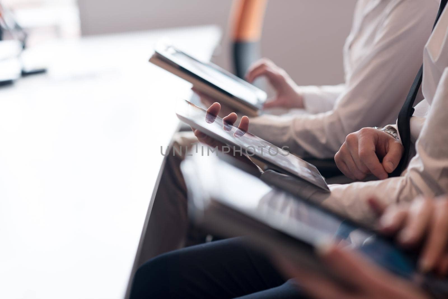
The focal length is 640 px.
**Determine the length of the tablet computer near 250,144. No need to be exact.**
9 inches.

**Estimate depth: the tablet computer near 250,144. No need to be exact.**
32 inches.

